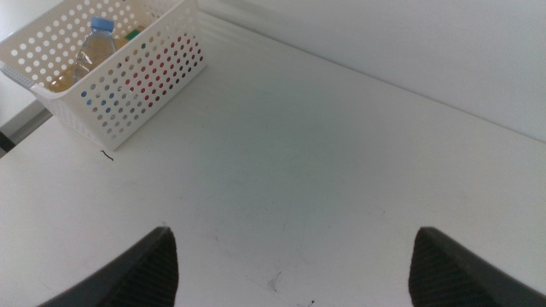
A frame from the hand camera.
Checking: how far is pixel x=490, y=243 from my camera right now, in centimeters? Its depth is about 47.7 cm.
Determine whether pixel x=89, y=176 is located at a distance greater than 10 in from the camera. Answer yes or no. yes
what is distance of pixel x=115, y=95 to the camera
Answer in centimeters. Roughly 54.0 cm from the viewpoint.
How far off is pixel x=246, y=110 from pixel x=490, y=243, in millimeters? Around 390 mm, point to point.
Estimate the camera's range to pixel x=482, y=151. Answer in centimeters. It's 55.7 cm away.
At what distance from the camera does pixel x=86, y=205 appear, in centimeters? Somewhere near 55.3 cm.
